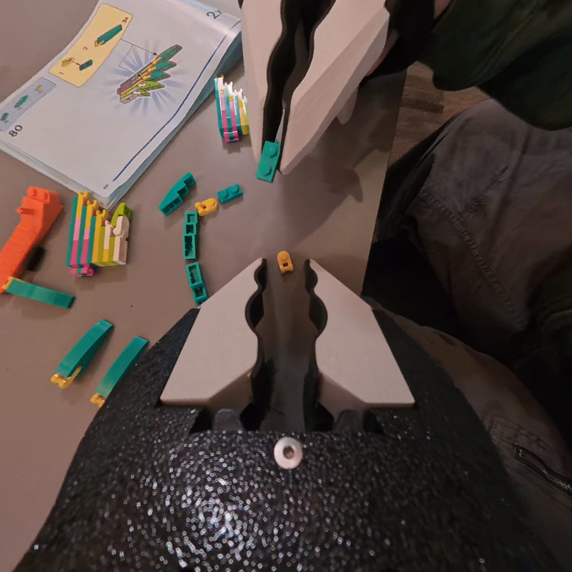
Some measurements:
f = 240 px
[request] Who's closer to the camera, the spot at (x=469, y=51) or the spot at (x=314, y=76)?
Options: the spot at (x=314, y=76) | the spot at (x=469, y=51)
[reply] the spot at (x=314, y=76)
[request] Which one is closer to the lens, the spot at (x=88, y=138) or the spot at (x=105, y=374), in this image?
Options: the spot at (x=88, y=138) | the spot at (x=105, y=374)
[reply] the spot at (x=105, y=374)
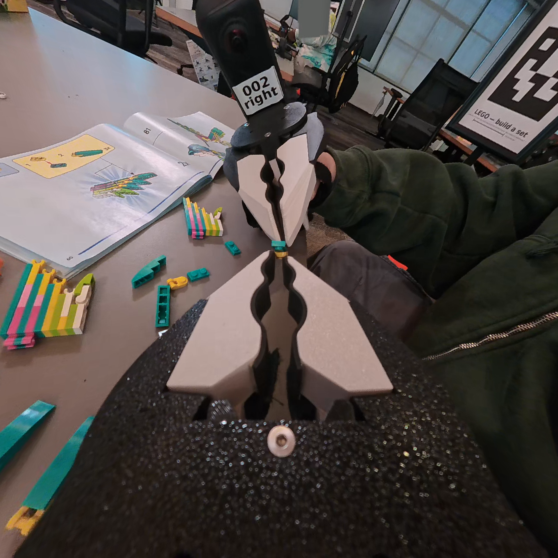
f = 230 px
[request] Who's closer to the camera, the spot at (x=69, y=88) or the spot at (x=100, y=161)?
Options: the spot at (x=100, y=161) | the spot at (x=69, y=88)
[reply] the spot at (x=100, y=161)
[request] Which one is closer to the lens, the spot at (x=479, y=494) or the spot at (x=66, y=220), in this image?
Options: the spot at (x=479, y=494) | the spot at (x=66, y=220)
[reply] the spot at (x=479, y=494)
